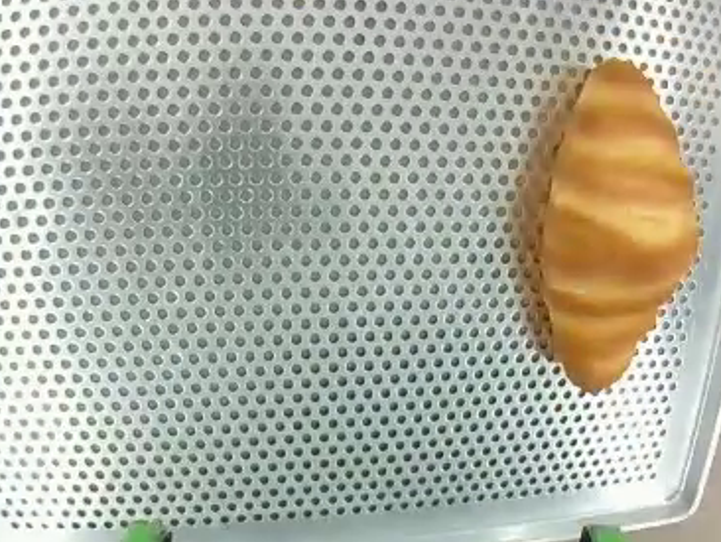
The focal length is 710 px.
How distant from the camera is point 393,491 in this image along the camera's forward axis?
1.104 feet

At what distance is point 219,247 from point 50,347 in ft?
0.286

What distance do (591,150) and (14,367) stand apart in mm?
261

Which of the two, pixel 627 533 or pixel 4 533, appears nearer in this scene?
pixel 4 533

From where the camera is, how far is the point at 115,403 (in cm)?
30.3

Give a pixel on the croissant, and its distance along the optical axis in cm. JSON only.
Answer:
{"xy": [615, 223], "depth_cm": 27.0}

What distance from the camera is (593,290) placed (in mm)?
284

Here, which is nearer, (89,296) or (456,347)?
(89,296)

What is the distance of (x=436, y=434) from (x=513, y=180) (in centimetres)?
12.4

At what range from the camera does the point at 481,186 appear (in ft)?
0.997

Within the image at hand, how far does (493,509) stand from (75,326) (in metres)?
0.225

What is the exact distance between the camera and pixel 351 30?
275mm

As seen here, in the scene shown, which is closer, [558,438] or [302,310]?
[302,310]

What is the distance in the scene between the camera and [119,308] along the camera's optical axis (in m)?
0.289

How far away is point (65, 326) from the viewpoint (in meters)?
0.287

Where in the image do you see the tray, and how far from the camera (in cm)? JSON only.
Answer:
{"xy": [237, 227], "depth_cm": 28.9}

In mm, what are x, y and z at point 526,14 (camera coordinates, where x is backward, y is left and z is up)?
(-286, -70, 110)

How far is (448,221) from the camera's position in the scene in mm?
305

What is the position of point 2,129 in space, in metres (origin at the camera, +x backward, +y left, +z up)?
(-0.260, 0.143, 0.060)
